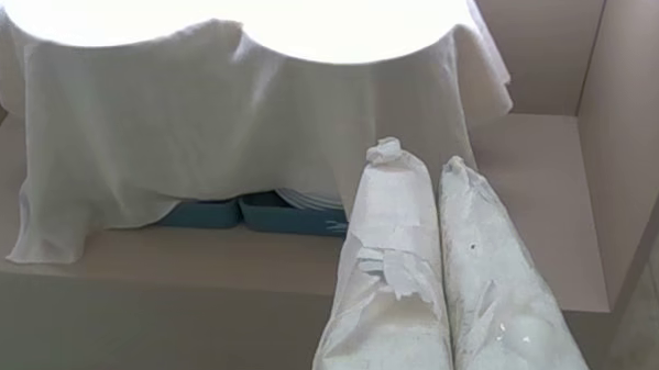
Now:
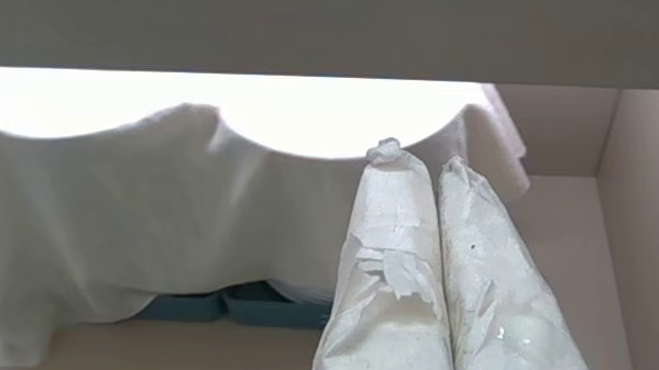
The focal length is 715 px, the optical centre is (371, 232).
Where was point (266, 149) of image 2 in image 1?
[283, 56]
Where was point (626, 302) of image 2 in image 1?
[599, 216]
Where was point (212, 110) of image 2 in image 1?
[237, 25]
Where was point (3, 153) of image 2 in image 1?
[52, 61]
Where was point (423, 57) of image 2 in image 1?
out of view
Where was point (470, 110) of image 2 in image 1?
[459, 30]
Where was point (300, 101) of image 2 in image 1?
[313, 19]
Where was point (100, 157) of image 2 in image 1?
[137, 66]
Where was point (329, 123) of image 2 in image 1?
[337, 36]
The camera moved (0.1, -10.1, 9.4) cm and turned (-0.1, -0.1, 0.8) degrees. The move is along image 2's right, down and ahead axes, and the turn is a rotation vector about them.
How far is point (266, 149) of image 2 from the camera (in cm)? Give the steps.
In image 1: (283, 56)
Lens distortion: small
Corrected for the turn = (283, 56) rotated by (0.1, 0.1, -0.8) degrees = (282, 56)
Parallax in y = 56 − 149 = -93 px
Pixels from centre = 56 − 232 = -176 px
Depth = (focal length × move down − pixels from centre × move ahead) ÷ parallax = (715 × (-10.1) − (-176) × 9.4) ÷ (-93) = (-7221.5 − (-1654.4)) ÷ (-93) = -5567.1 ÷ (-93) = 59.9 cm
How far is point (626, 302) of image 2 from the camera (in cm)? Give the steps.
In image 1: (599, 216)
Lens distortion: small
Corrected for the turn = (599, 216) rotated by (0.1, 0.1, -0.8) degrees = (600, 212)
Parallax in y = 212 − 302 = -90 px
Pixels from centre = 212 − 232 = -20 px
Depth = (focal length × move down − pixels from centre × move ahead) ÷ parallax = (715 × (-10.1) − (-20) × 9.4) ÷ (-90) = (-7221.5 − (-188)) ÷ (-90) = -7033.5 ÷ (-90) = 78.2 cm
